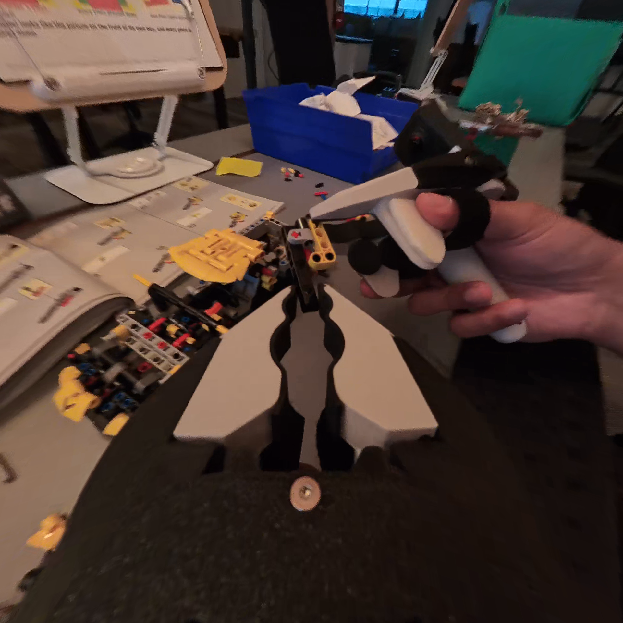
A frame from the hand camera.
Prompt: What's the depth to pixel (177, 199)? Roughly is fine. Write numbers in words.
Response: Forty centimetres.

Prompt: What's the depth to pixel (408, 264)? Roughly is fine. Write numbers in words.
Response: Twenty centimetres.

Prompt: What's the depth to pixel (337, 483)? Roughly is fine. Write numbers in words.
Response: Five centimetres.

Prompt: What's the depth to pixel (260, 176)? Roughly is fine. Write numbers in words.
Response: Forty-eight centimetres.

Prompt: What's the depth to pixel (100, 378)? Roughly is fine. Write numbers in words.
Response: Eighteen centimetres.

